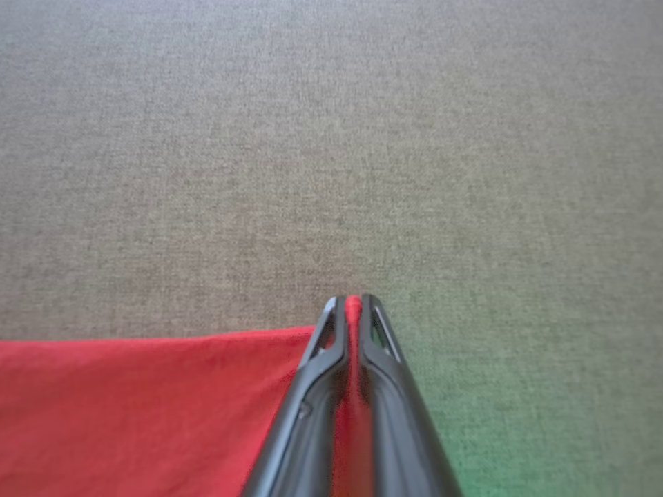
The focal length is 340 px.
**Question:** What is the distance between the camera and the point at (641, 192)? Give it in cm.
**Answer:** I'd say 11.2 centimetres.

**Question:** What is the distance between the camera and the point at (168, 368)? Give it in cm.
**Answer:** I'd say 9.8 centimetres.

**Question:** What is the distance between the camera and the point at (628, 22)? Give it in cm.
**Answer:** I'd say 14.7 centimetres.

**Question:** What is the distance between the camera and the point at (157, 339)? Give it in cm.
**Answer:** I'd say 10.1 centimetres.

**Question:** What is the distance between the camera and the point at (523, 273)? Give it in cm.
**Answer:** I'd say 10.4 centimetres.

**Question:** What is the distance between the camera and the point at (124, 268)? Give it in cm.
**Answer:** I'd say 11.2 centimetres.

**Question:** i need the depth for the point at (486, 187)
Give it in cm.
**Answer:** Approximately 11.5 centimetres.

